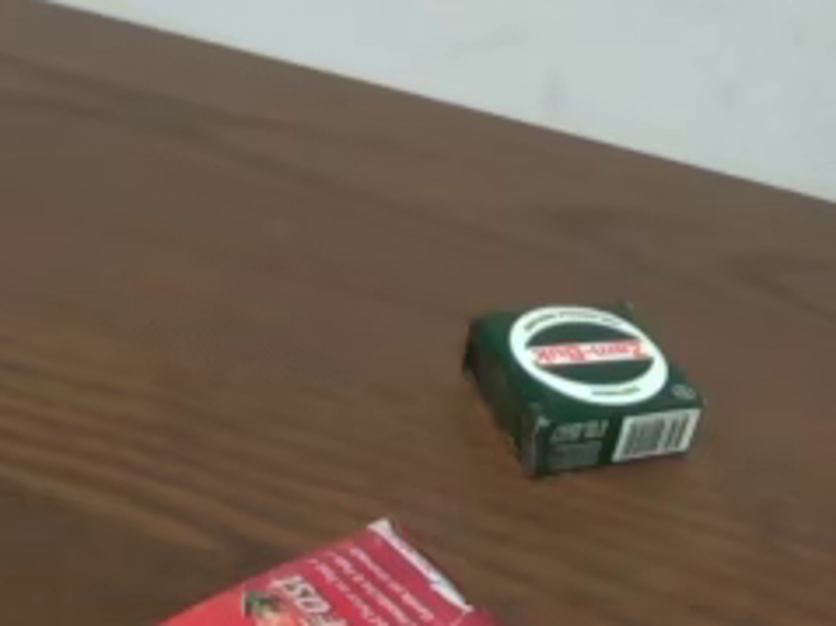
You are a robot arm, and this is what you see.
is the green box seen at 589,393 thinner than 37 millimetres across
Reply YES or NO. NO
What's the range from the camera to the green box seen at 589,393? About 0.375 metres
